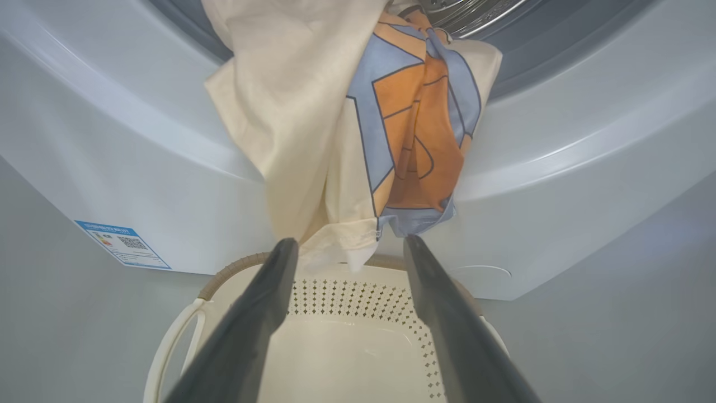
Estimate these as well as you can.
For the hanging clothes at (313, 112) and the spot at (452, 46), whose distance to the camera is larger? spot at (452, 46)
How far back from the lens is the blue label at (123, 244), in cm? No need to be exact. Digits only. 33
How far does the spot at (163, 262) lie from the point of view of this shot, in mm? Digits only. 370
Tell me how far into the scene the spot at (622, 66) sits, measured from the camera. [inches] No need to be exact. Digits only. 6
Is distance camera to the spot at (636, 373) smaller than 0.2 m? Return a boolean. False
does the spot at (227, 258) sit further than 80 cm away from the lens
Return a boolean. False
